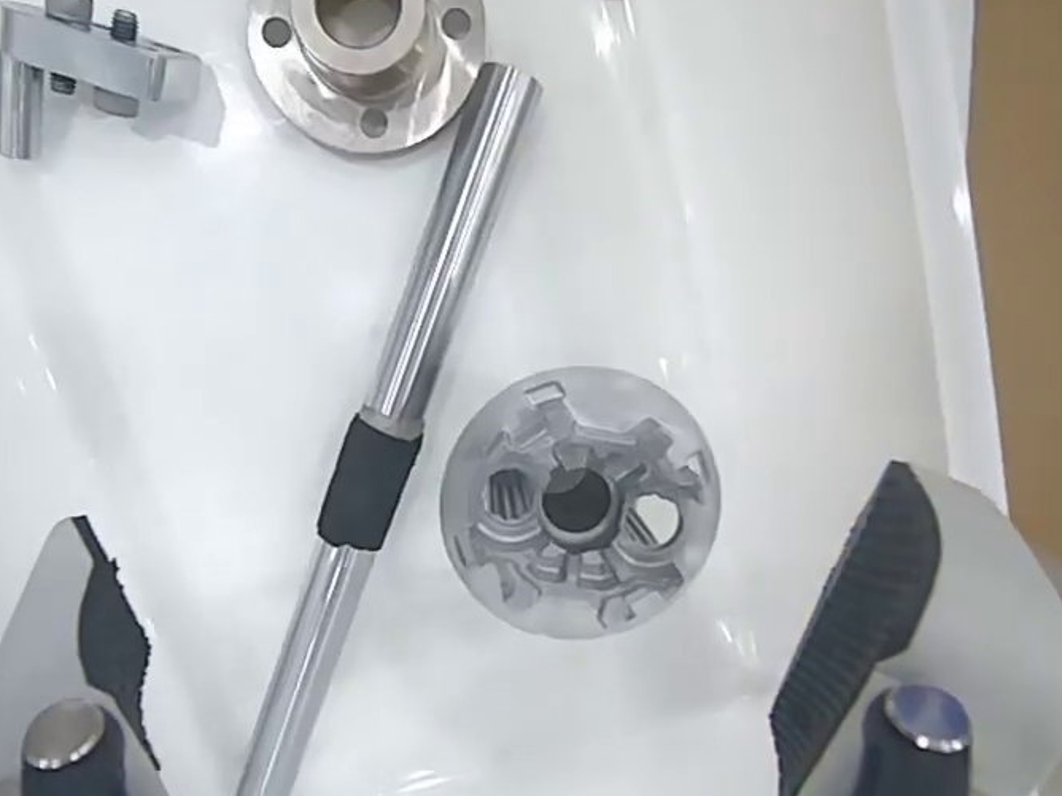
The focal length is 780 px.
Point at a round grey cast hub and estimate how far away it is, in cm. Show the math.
Position in the image: (363, 11)
Edge pixels: (248, 27), (484, 27)
Span in pixels = 484 − 248 = 236 px
Actual span ≈ 5.7 cm
Distance = focal length × actual span ÷ span in pixels = 780 × 5.7 ÷ 236 = 18.8 cm
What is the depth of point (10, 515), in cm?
20.7
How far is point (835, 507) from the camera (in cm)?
22.6
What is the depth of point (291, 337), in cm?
20.6
